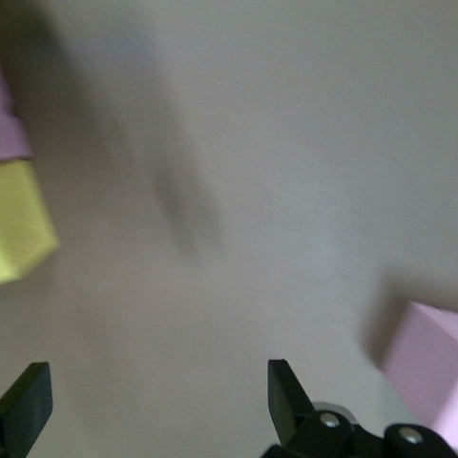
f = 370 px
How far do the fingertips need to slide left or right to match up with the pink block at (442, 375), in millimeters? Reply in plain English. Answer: The off-center distance of the pink block at (442, 375) from the gripper centerline is 162 mm to the right.
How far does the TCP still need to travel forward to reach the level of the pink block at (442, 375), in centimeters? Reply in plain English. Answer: For the fingertips to be even with the pink block at (442, 375), the arm must advance 4.5 cm.
